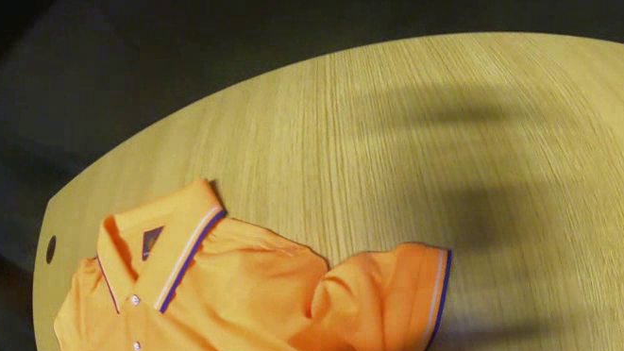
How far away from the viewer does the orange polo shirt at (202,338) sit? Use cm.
16.4
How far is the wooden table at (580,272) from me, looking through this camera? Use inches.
4.4
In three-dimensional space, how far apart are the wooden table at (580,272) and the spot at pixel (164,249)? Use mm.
291
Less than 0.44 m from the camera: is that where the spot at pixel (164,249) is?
Yes
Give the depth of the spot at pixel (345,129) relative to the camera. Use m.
0.229
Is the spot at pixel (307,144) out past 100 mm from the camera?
Yes
